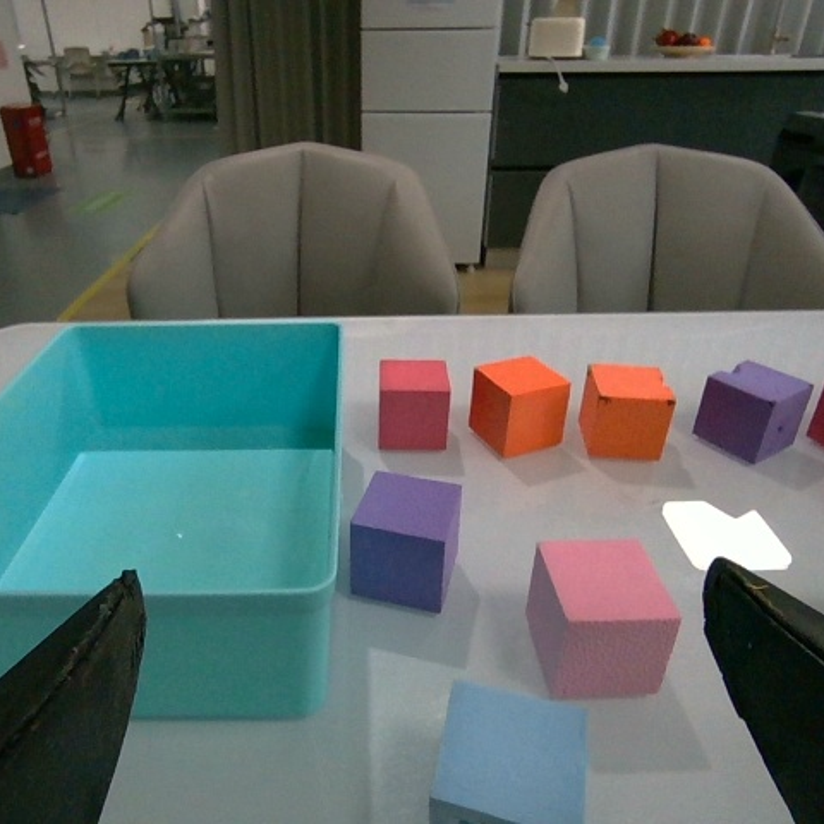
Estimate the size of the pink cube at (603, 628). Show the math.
True size ≈ 8.5 cm
Opposite edges: (603, 539), (603, 697)
Size in pixels = 697 - 539 = 158 px
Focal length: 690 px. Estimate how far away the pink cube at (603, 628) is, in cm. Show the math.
Distance = focal length · true size / size in pixels = 690 · 8.5 / 158 = 37.1 cm
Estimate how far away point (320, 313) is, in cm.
107.2
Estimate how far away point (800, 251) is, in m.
0.974
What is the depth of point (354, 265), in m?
1.035
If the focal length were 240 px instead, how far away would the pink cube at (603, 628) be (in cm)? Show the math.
Distance = focal length · true size / size in pixels = 240 · 8.5 / 158 = 12.9 cm
